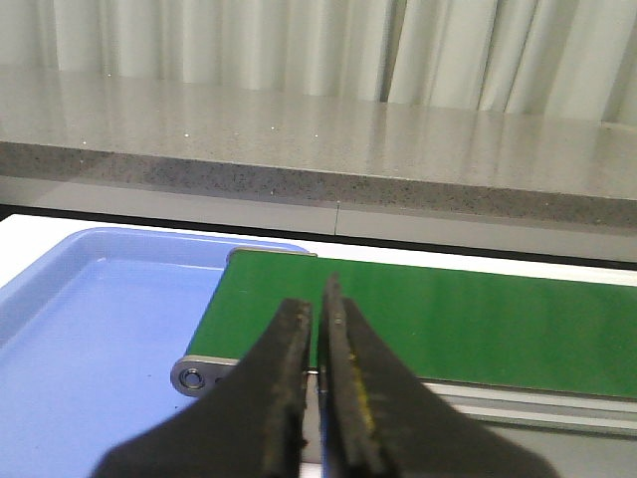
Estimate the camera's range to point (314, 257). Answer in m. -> Around 0.44 m
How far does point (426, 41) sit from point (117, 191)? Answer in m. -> Around 0.76 m
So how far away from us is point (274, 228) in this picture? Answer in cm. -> Around 64 cm
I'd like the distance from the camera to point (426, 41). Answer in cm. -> Around 109 cm
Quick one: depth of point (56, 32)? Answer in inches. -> Around 44 in
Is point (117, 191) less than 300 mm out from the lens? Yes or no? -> No
